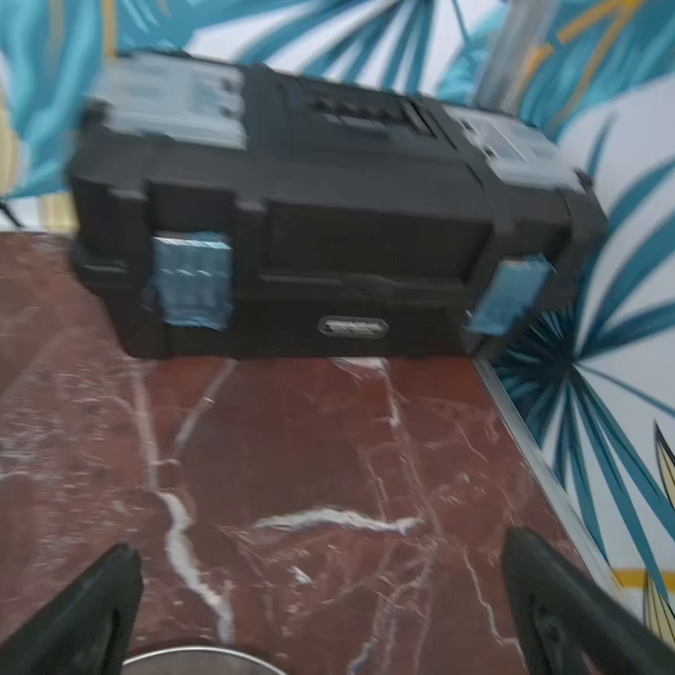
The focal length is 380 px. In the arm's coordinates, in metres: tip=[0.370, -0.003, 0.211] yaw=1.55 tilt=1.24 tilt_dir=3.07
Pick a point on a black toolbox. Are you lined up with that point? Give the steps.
Black toolbox: pixel (316, 234)
Where the gripper would land, going straight down: (267, 654)
Gap right in the image ~ 0.001 m
Gap up in the image ~ 0.195 m
Image right, in the arm's axes = (cos(yaw), sin(yaw)) = (cos(1.55), sin(1.55)) = (0.021, 1.000)
Image up, in the arm's axes = (-sin(yaw), cos(yaw)) = (-1.000, 0.021)
Move = gap right * image right + gap up * image up = 0.001 * (0.021, 1.000) + 0.195 * (-1.000, 0.021) = (-0.195, 0.005) m
New position = tip + move = (0.370, -0.003) + (-0.195, 0.005) = (0.175, 0.002) m
Distance to move = sqrt((-0.195)**2 + 0.005**2) = 0.195 m
Lined up (within 0.02 m)? 0.195 >= 0.02, so no
